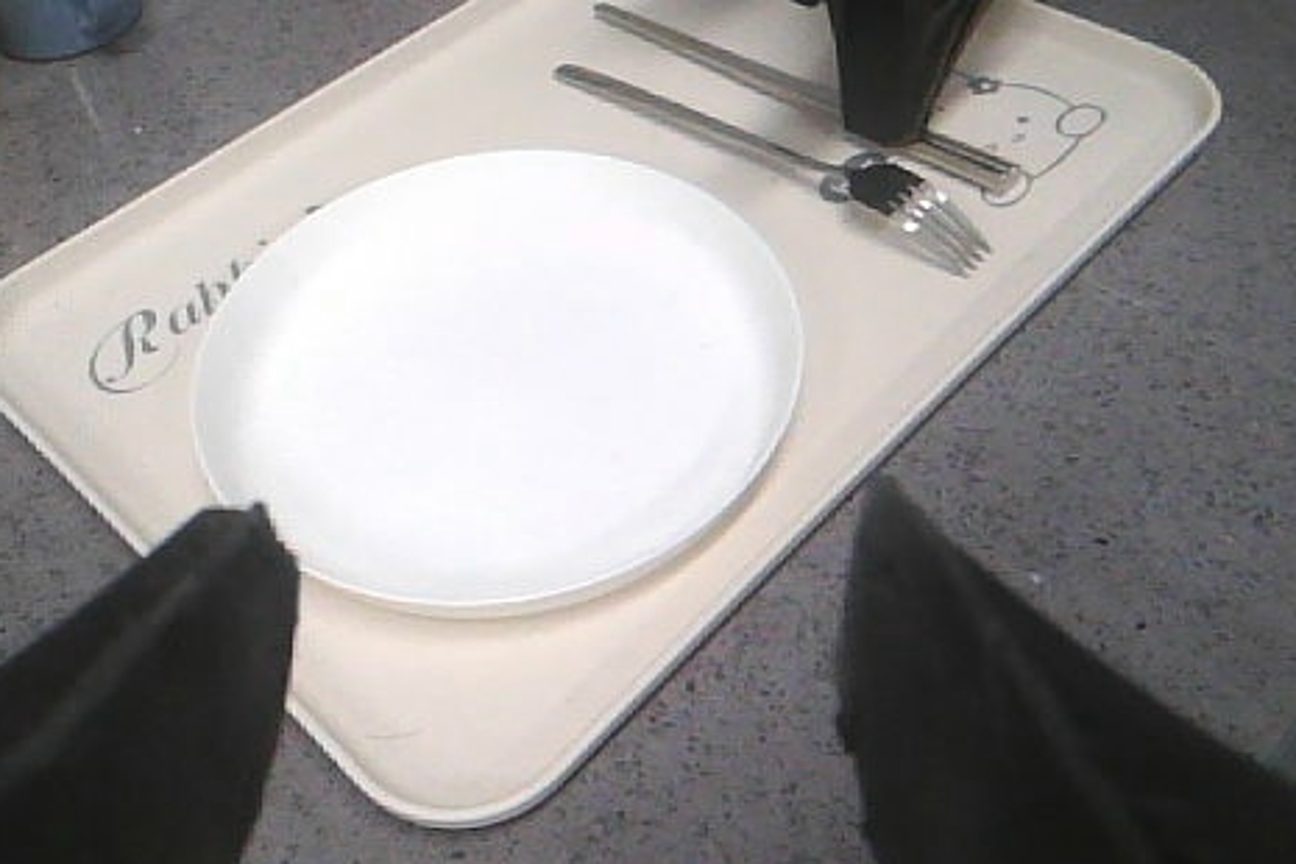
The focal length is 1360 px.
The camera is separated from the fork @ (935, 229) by 45.4 centimeters.
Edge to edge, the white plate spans 18.4 centimeters.
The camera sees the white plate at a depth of 42.6 centimeters.
